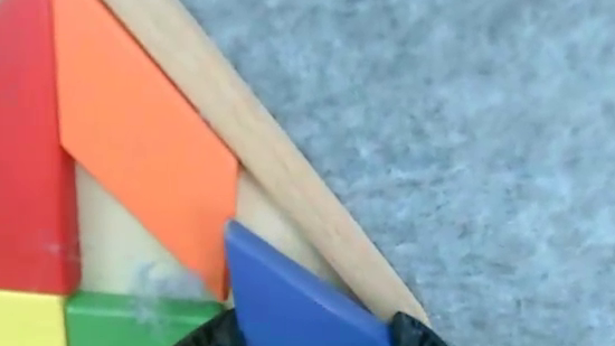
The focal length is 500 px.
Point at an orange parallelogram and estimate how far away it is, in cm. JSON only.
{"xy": [141, 145], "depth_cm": 10.2}
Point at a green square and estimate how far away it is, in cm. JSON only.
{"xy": [124, 344], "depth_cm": 12.2}
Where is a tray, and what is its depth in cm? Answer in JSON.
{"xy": [299, 205], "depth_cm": 10.9}
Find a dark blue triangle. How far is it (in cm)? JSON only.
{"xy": [299, 339], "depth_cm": 10.8}
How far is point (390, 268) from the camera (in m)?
0.120
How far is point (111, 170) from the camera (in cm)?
10.4
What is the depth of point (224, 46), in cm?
10.4
